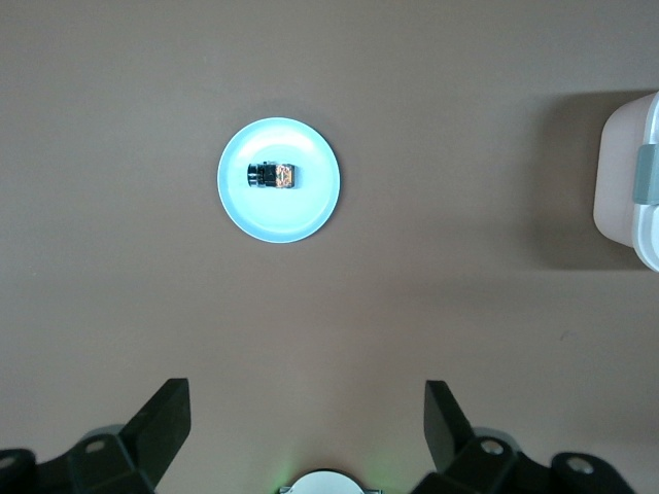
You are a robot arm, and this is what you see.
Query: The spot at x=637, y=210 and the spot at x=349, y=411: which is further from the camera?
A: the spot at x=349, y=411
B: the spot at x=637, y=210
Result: A
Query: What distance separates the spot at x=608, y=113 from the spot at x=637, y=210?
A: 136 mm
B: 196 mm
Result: B
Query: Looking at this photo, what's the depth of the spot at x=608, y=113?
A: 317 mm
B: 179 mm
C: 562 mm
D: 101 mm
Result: C
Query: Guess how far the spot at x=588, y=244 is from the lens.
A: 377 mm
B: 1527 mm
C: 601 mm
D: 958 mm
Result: C
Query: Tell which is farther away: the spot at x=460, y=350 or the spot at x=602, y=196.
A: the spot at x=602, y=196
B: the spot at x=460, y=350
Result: B
